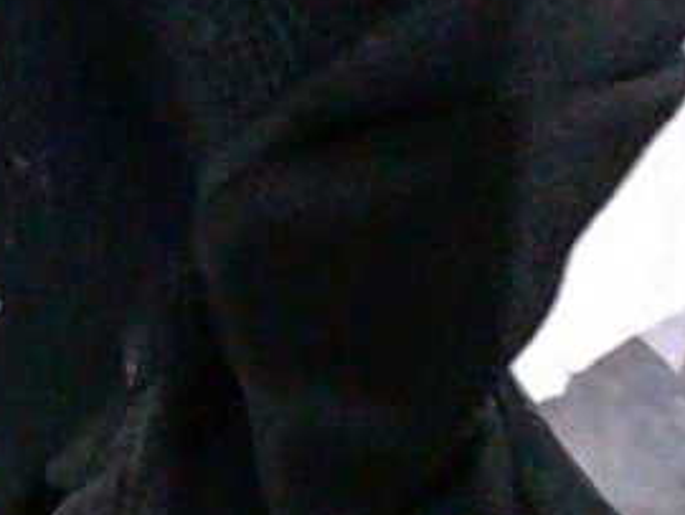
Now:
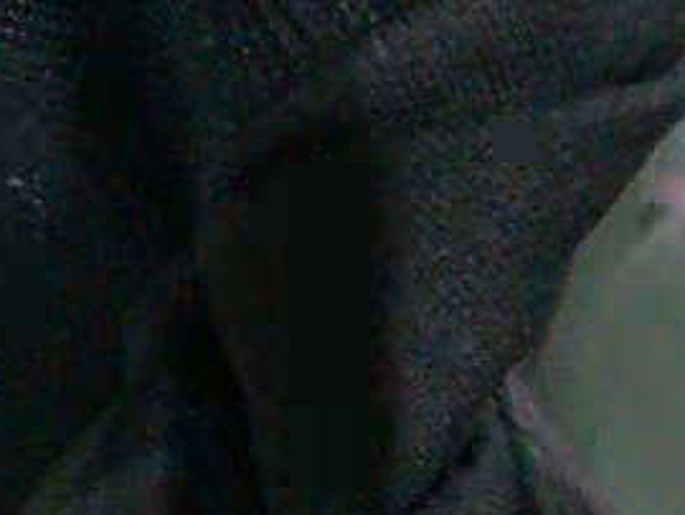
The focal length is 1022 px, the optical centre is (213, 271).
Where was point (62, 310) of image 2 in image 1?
moved
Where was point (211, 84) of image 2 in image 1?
on the gripper
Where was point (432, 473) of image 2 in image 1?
on the gripper
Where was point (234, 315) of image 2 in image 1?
on the gripper
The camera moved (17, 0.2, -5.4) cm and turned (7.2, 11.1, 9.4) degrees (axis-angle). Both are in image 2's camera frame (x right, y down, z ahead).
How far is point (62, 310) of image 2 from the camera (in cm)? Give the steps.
In image 1: it moved, so can't triangulate
Depth ≈ 9.2 cm
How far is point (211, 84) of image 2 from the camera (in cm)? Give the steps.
In image 1: it moves with the camera, so can't triangulate
Depth ≈ 6.4 cm
